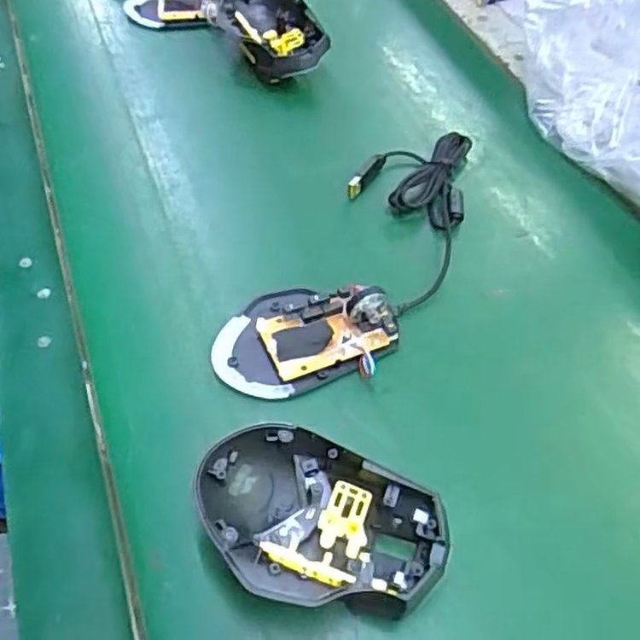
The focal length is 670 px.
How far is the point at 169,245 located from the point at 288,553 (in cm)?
24.0

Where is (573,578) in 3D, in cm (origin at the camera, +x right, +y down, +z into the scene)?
(12.6, 12.8, 33.1)

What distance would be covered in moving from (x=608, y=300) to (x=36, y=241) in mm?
384

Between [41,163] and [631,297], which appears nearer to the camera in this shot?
[631,297]

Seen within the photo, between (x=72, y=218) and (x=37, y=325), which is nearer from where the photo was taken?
(x=37, y=325)

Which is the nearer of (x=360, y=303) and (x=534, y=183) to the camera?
(x=360, y=303)

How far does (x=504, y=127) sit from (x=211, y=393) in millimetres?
335

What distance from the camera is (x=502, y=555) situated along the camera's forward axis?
1.100 feet

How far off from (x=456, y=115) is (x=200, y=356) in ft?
1.008

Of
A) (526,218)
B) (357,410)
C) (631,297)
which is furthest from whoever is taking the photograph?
(526,218)

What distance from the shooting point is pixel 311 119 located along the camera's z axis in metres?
0.548

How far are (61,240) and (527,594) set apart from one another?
360 millimetres

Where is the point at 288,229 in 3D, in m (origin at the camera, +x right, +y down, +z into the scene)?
(-0.022, -0.065, 0.476)

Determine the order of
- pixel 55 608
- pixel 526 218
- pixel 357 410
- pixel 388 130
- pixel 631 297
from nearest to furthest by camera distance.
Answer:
pixel 55 608 → pixel 357 410 → pixel 631 297 → pixel 526 218 → pixel 388 130

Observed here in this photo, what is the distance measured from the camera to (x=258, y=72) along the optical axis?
558 mm

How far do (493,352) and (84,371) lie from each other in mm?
249

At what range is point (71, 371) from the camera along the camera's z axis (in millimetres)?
395

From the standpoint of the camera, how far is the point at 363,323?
15.91 inches

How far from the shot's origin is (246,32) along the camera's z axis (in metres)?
0.566

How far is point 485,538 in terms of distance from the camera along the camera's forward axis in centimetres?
33.9

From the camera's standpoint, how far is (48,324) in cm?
41.0

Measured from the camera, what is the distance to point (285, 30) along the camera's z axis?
58.4cm

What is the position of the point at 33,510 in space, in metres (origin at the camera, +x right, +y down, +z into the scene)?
(-0.145, 0.097, 0.340)
